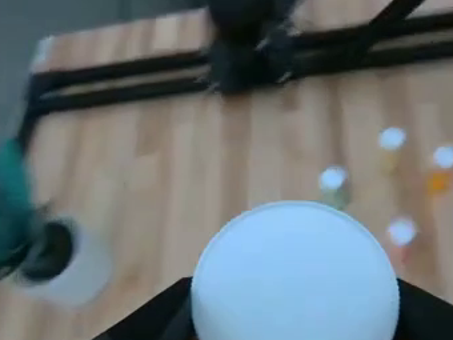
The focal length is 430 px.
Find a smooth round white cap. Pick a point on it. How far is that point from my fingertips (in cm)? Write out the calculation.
Where the fingertips would meet: pixel (285, 295), depth ≈ 11.0 cm
Smooth round white cap: pixel (296, 283), depth ≈ 9.2 cm
Ahead = object depth - fingertip depth = 9.2 - 11.0 = -1.8 cm
Right of the fingertips ≈ 0.1 cm
Down from the fingertips ≈ -0.6 cm
Total distance = sqrt(ahead^2 + right^2 + down^2) = sqrt((-1.8)^2 + 0.1^2 + (-0.6)^2) = 1.9 cm
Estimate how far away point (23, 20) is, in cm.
237.7
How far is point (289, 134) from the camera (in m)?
0.596
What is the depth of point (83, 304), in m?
0.540
